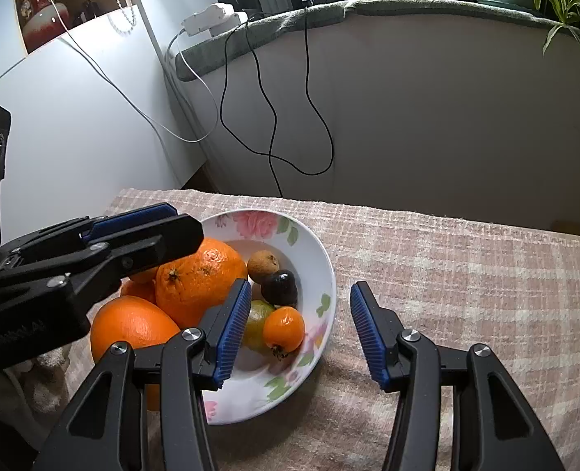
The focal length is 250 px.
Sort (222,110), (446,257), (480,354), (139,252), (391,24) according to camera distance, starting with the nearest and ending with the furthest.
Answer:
(480,354) → (139,252) → (446,257) → (391,24) → (222,110)

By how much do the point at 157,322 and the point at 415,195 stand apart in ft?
1.786

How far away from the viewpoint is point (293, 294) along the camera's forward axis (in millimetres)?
170

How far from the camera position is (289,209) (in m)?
0.264

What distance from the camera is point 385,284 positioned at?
7.05 inches

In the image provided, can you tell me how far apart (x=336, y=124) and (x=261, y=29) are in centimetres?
24.1

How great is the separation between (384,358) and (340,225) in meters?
0.167

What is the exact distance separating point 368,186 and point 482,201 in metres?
0.274

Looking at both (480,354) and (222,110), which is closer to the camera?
(480,354)

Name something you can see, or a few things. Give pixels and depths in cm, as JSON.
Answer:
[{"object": "small orange fruit", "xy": [283, 328], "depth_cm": 13.5}, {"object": "dark plum", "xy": [280, 286], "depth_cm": 16.8}, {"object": "brown fruit", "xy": [263, 266], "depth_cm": 18.3}, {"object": "checked tablecloth", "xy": [461, 271], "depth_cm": 16.2}, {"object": "white floral plate", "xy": [317, 259], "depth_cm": 17.3}]

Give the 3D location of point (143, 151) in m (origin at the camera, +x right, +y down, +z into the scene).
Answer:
(-0.352, -0.194, 0.505)

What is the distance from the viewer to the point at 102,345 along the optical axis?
10.1 centimetres

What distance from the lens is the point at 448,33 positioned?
0.772 feet

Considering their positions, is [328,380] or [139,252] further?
[328,380]

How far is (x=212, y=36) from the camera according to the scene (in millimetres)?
424

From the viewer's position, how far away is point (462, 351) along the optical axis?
0.069 meters

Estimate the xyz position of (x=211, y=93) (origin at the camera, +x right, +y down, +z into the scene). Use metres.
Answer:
(-0.184, -0.323, 0.497)

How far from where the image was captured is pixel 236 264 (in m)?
0.170
